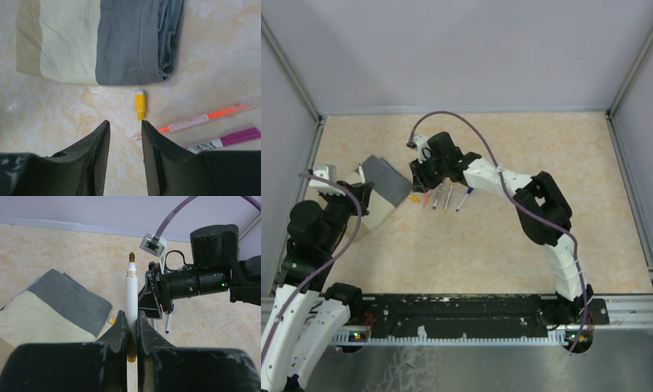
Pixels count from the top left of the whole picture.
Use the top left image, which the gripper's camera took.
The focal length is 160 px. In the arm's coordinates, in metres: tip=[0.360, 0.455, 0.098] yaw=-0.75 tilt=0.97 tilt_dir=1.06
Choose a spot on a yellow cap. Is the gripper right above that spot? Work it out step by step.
Yellow cap: pixel (140, 104)
Spot straight below the gripper: (145, 116)
Error right in the image ≈ -0.005 m
Error up in the image ≈ 0.016 m
Image right, in the arm's axes = (cos(yaw), sin(yaw)) = (cos(-0.75), sin(-0.75)) = (0.732, -0.682)
Image up, in the arm's axes = (-sin(yaw), cos(yaw)) = (0.682, 0.732)
Move = error right * image right + error up * image up = -0.005 * (0.732, -0.682) + 0.016 * (0.682, 0.732) = (0.007, 0.015) m
New position = tip + move = (0.360, 0.455) + (0.007, 0.015) = (0.367, 0.470) m
Length of the move = sqrt(0.007^2 + 0.015^2) = 0.017 m
Lined up (within 0.02 m)? 0.017 < 0.02, so yes
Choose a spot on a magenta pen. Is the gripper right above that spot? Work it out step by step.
Magenta pen: pixel (238, 136)
Spot straight below the gripper: (145, 116)
Error right in the image ≈ 0.108 m
Error up in the image ≈ -0.019 m
Image right, in the arm's axes = (cos(yaw), sin(yaw)) = (cos(-0.75), sin(-0.75)) = (0.732, -0.682)
Image up, in the arm's axes = (-sin(yaw), cos(yaw)) = (0.682, 0.732)
Move = error right * image right + error up * image up = 0.108 * (0.732, -0.682) + (-0.019) * (0.682, 0.732) = (0.066, -0.088) m
New position = tip + move = (0.360, 0.455) + (0.066, -0.088) = (0.426, 0.367) m
Length of the move = sqrt(0.066^2 + (-0.088)^2) = 0.110 m
Lined up (within 0.02 m)? 0.110 >= 0.02, so no
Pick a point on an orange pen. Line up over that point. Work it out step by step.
Orange pen: pixel (191, 121)
Spot straight below the gripper: (145, 116)
Error right in the image ≈ 0.060 m
Error up in the image ≈ -0.004 m
Image right, in the arm's axes = (cos(yaw), sin(yaw)) = (cos(-0.75), sin(-0.75)) = (0.732, -0.682)
Image up, in the arm's axes = (-sin(yaw), cos(yaw)) = (0.682, 0.732)
Move = error right * image right + error up * image up = 0.060 * (0.732, -0.682) + (-0.004) * (0.682, 0.732) = (0.041, -0.044) m
New position = tip + move = (0.360, 0.455) + (0.041, -0.044) = (0.401, 0.411) m
Length of the move = sqrt(0.041^2 + (-0.044)^2) = 0.060 m
Already lined up (within 0.02 m)? 0.060 >= 0.02, so no
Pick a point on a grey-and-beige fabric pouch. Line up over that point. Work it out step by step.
Grey-and-beige fabric pouch: pixel (102, 40)
Spot straight below the gripper: (145, 116)
Error right in the image ≈ -0.054 m
Error up in the image ≈ 0.104 m
Image right, in the arm's axes = (cos(yaw), sin(yaw)) = (cos(-0.75), sin(-0.75)) = (0.732, -0.682)
Image up, in the arm's axes = (-sin(yaw), cos(yaw)) = (0.682, 0.732)
Move = error right * image right + error up * image up = -0.054 * (0.732, -0.682) + 0.104 * (0.682, 0.732) = (0.031, 0.113) m
New position = tip + move = (0.360, 0.455) + (0.031, 0.113) = (0.391, 0.568) m
Length of the move = sqrt(0.031^2 + 0.113^2) = 0.117 m
Already lined up (within 0.02 m)? 0.117 >= 0.02, so no
